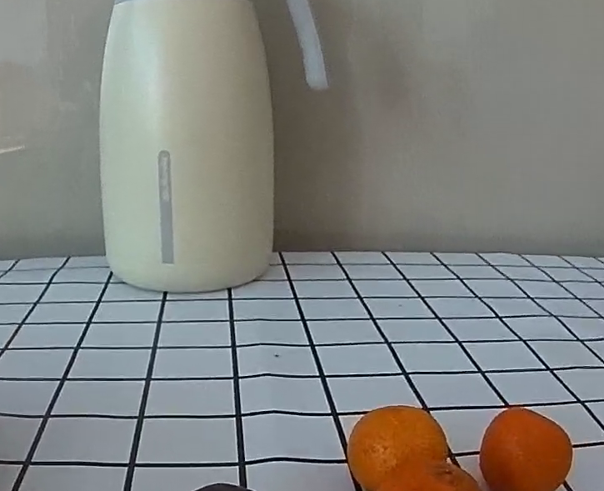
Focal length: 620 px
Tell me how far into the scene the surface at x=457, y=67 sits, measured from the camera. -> 56.9 centimeters
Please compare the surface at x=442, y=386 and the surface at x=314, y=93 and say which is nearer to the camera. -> The surface at x=442, y=386
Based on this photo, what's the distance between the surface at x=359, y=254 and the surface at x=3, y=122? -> 34.8 centimeters
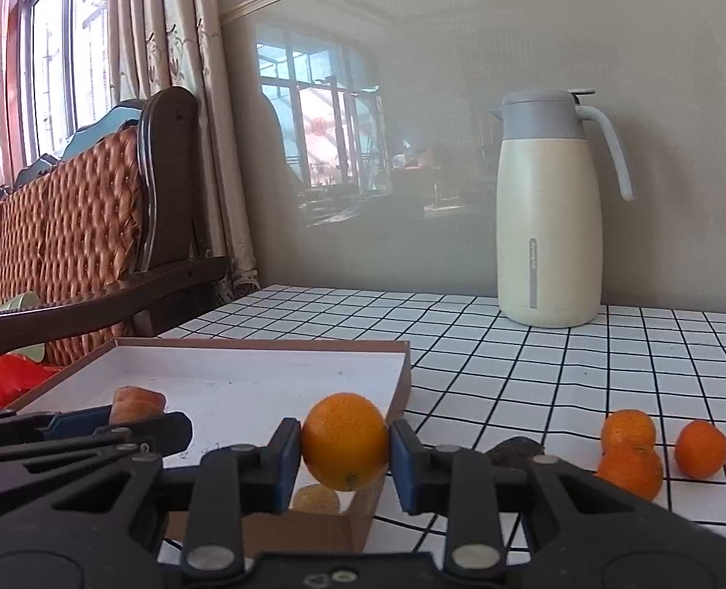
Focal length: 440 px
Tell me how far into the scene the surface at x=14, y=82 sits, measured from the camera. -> 144.7 centimeters
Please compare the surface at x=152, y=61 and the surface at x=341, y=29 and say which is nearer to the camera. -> The surface at x=341, y=29
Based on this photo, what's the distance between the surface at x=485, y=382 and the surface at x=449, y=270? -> 31.1 centimeters
